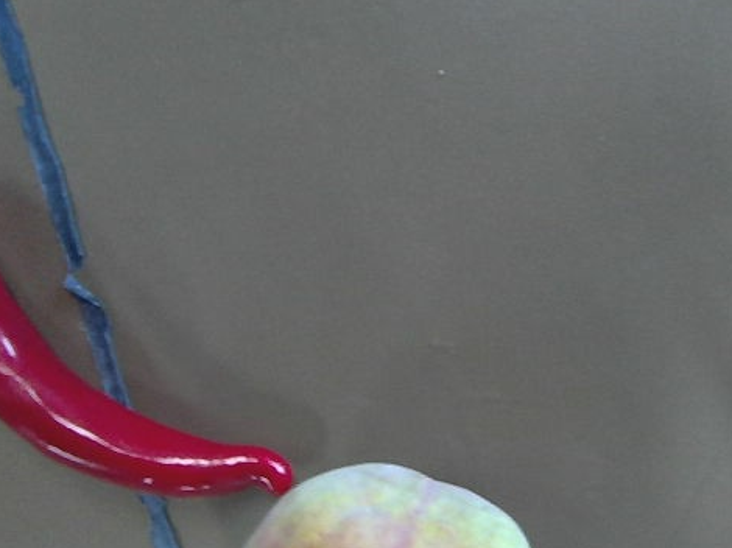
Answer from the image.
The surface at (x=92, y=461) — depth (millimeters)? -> The camera is 226 mm from the surface at (x=92, y=461).
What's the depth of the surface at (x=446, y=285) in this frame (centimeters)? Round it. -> Maybe 22 cm.
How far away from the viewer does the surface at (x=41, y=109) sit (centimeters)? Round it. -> About 25 cm from the camera.
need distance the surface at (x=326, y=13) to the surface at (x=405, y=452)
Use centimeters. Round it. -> Roughly 14 cm.
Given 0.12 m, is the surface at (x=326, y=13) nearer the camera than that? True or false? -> false
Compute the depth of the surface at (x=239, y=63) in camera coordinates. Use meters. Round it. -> The surface at (x=239, y=63) sits about 0.23 m away.
